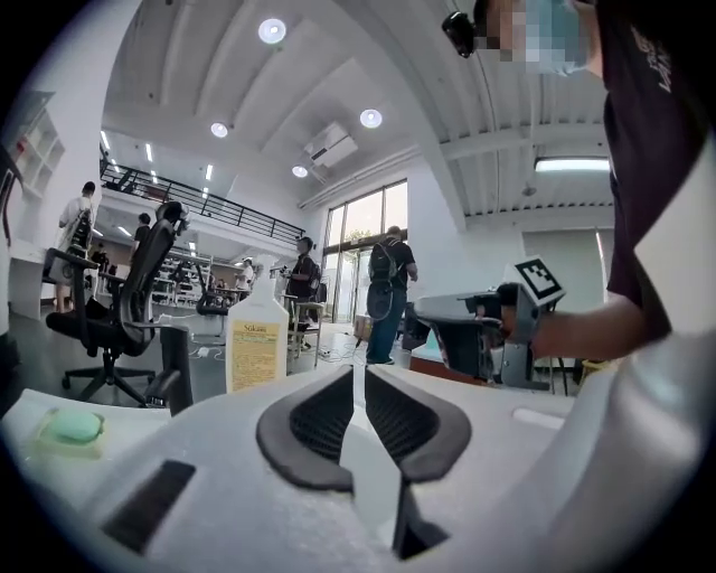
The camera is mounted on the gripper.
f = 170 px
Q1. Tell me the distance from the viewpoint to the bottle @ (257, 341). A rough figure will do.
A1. 9 inches

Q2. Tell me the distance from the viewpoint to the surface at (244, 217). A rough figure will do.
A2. 195 inches

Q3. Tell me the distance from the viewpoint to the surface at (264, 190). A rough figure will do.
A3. 216 inches

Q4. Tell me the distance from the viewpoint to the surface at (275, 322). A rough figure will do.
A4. 10 inches

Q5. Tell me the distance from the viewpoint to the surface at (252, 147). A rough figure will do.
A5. 180 inches

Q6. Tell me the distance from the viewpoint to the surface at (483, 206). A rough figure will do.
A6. 104 inches

